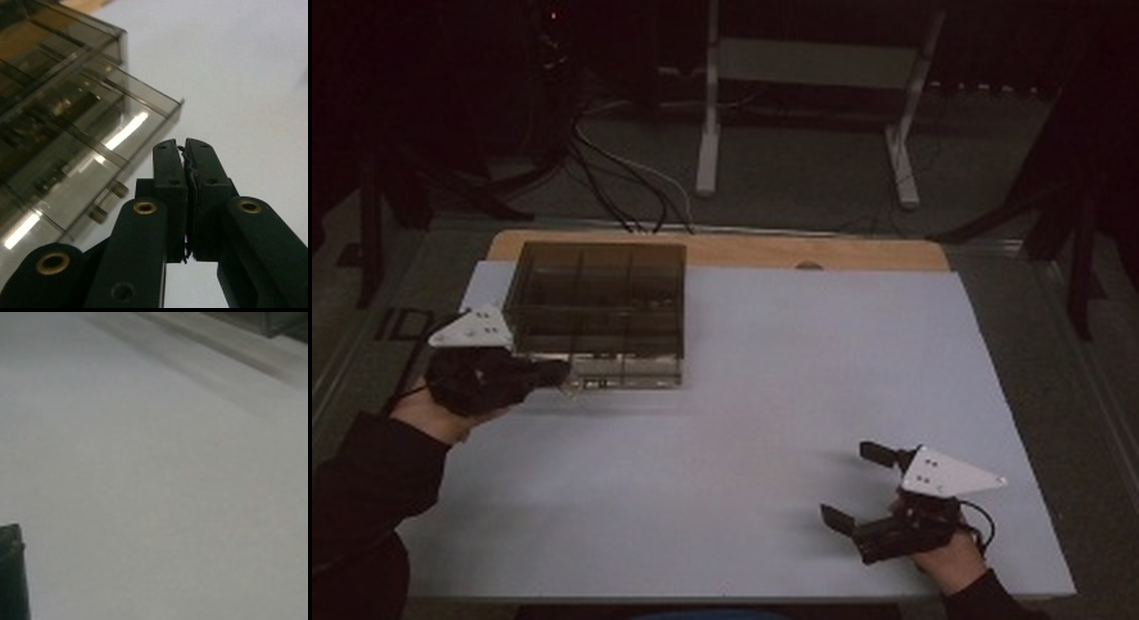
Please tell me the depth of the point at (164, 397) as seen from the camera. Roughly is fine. 13 in
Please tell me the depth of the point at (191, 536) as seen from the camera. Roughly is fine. 9 in
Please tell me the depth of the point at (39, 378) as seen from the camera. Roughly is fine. 15 in
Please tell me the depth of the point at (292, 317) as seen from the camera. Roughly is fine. 12 in
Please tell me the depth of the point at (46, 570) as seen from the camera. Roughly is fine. 9 in
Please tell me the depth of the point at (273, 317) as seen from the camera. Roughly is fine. 12 in
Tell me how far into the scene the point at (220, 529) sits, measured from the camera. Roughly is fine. 9 in
